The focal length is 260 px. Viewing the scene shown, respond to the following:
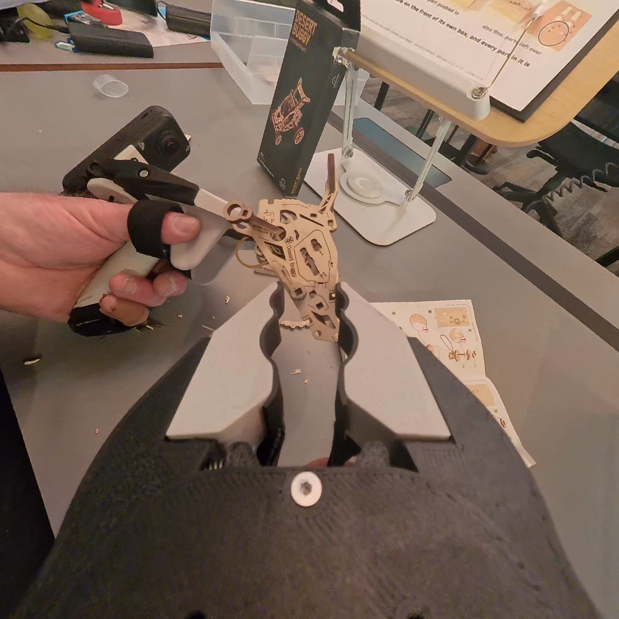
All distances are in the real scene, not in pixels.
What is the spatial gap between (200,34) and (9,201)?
2.594ft

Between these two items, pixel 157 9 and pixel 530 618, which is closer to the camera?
pixel 530 618

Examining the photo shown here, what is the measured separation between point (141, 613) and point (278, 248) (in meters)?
0.15

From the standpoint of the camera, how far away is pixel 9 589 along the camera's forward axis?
0.15 metres

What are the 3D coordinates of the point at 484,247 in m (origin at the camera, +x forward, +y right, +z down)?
(0.420, 0.283, -0.100)

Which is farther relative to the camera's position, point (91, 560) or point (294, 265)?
point (294, 265)

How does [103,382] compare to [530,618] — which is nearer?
[530,618]

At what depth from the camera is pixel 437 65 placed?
0.25 meters

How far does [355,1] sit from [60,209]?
0.31 meters

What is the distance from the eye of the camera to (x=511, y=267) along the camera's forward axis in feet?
1.33

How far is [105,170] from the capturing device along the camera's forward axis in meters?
0.19

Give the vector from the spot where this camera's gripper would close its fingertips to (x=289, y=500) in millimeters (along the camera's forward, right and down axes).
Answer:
(-105, -4, 50)

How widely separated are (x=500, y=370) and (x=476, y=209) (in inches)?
12.81

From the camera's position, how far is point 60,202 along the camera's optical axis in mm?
164

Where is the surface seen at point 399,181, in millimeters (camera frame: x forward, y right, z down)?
(476, 166, -234)

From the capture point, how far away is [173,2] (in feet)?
2.44

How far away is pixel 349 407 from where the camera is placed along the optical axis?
0.07 m

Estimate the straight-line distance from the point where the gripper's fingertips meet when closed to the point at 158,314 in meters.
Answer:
0.18

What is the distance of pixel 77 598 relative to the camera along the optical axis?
0.04 meters

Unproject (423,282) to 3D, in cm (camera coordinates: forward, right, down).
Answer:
(34.9, 15.3, -3.6)

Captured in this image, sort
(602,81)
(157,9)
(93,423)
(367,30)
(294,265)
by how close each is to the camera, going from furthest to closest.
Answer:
(157,9)
(367,30)
(602,81)
(93,423)
(294,265)

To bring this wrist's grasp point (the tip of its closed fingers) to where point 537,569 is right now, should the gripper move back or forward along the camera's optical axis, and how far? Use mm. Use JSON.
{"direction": "back", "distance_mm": 110}

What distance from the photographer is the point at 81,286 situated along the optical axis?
19.3 cm

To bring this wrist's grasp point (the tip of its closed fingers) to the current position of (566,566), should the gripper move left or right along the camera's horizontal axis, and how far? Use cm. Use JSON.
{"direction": "right", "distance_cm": 4.3}

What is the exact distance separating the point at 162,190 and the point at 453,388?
211mm

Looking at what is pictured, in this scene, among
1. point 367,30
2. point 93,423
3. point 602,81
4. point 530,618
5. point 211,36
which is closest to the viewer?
point 530,618

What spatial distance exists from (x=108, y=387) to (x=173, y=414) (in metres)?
0.20
